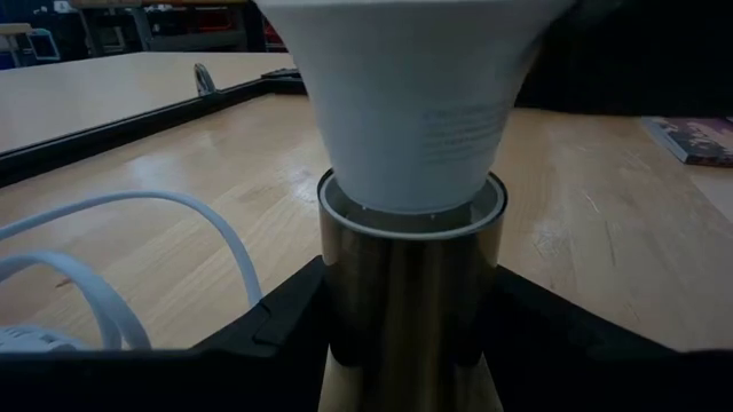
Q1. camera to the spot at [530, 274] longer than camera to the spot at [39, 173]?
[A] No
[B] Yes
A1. A

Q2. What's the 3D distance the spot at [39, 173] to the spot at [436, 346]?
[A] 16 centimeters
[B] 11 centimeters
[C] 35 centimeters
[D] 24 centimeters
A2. C

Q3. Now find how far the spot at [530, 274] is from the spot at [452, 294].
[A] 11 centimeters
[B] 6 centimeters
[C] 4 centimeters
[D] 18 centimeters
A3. A

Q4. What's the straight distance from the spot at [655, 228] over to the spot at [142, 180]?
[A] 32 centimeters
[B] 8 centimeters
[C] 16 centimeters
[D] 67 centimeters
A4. A

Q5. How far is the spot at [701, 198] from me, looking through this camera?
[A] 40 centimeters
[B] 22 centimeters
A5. B

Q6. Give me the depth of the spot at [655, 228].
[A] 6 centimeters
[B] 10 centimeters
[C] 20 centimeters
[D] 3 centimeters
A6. C

